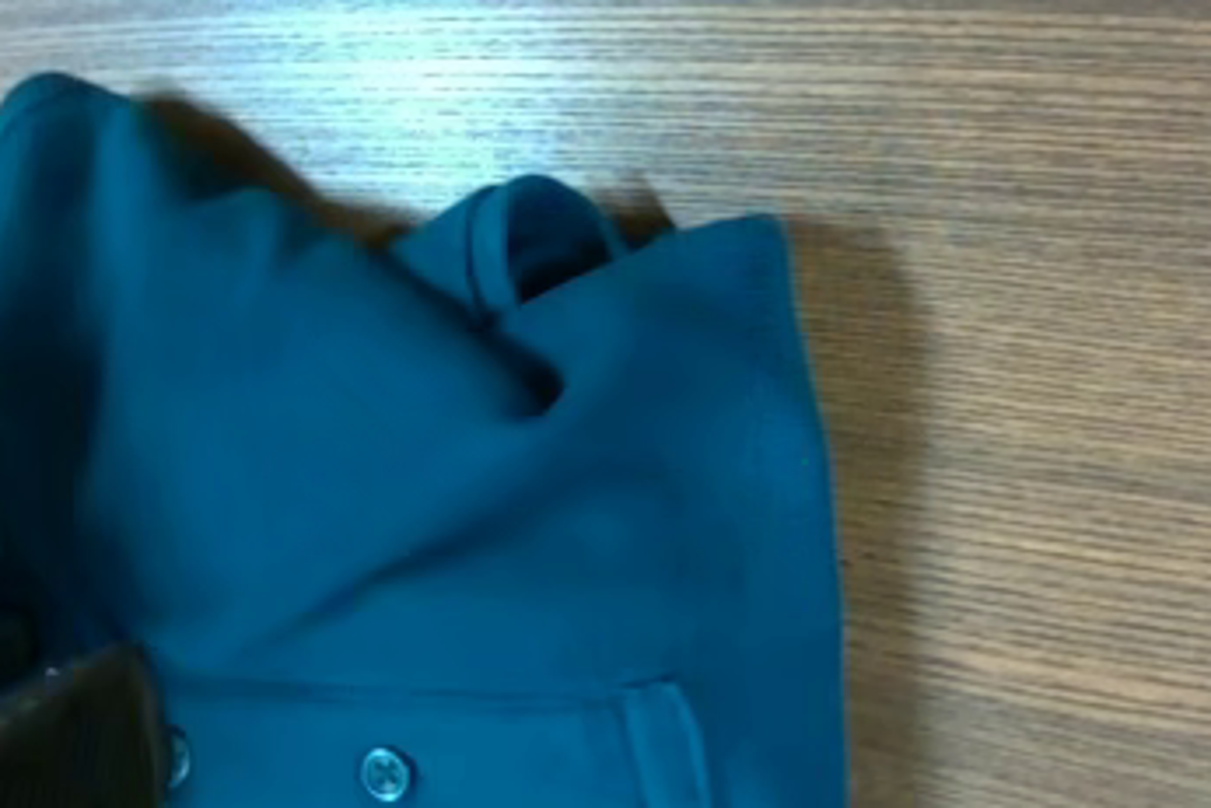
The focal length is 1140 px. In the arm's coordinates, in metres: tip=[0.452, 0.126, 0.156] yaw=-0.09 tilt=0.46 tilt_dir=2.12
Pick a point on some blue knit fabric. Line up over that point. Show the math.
Blue knit fabric: pixel (414, 477)
Where the gripper would land: (950, 399)
Offset right in the image ≈ -0.104 m
Offset up in the image ≈ -0.014 m
Image right, in the arm's axes = (cos(yaw), sin(yaw)) = (cos(-0.09), sin(-0.09)) = (0.996, -0.090)
Image up, in the arm's axes = (-sin(yaw), cos(yaw)) = (0.090, 0.996)
Move = offset right * image right + offset up * image up = -0.104 * (0.996, -0.090) + (-0.014) * (0.090, 0.996) = (-0.105, -0.005) m
New position = tip + move = (0.452, 0.126) + (-0.105, -0.005) = (0.347, 0.121) m
Length of the move = sqrt((-0.105)^2 + (-0.005)^2) = 0.105 m
Lined up to begin with (within 0.02 m)? 0.105 >= 0.02, so no
